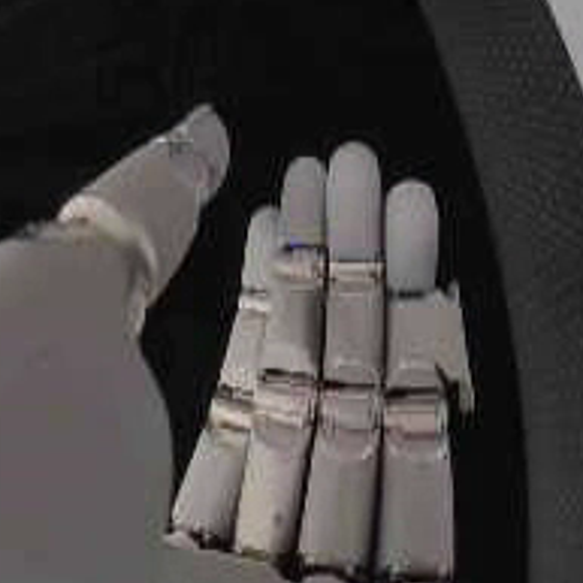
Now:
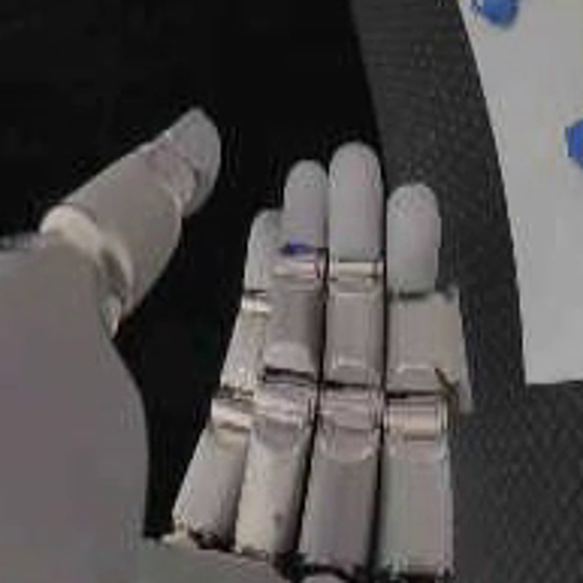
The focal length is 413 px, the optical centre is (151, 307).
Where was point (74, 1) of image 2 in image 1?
[129, 43]
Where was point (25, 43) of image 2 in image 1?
[83, 89]
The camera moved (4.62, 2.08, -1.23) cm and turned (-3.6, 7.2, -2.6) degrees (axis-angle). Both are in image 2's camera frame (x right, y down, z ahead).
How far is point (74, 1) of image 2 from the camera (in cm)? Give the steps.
Same point in image 1: (129, 43)
Lens distortion: too large to triangulate
Depth by eye ≈ 87.3 cm
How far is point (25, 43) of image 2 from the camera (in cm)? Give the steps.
Same point in image 1: (83, 89)
Lens distortion: too large to triangulate
Depth by eye ≈ 86.8 cm
